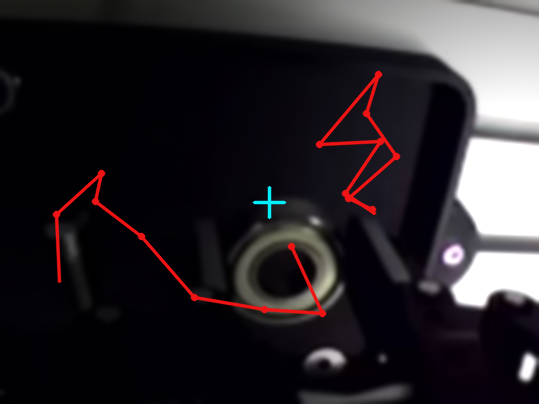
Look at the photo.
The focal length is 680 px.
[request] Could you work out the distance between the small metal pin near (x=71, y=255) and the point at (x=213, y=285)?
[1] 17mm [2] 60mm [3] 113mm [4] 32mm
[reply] [3] 113mm
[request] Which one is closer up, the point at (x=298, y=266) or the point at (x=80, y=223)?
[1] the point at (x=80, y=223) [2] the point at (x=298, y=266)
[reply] [2] the point at (x=298, y=266)
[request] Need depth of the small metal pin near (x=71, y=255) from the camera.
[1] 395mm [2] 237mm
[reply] [2] 237mm
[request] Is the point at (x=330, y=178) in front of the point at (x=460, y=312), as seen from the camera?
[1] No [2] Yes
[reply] [1] No
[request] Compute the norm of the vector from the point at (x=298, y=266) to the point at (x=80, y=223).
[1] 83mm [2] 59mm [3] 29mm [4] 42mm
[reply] [1] 83mm
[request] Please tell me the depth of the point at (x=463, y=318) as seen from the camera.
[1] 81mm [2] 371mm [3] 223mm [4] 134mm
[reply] [4] 134mm
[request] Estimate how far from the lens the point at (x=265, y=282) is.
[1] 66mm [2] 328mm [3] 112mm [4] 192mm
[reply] [4] 192mm
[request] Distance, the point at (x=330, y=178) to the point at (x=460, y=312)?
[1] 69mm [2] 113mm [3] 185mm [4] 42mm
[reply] [2] 113mm
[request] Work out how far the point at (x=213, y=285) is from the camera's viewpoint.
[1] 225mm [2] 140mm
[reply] [2] 140mm
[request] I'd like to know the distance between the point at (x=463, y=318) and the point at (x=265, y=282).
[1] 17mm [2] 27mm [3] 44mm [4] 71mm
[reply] [4] 71mm
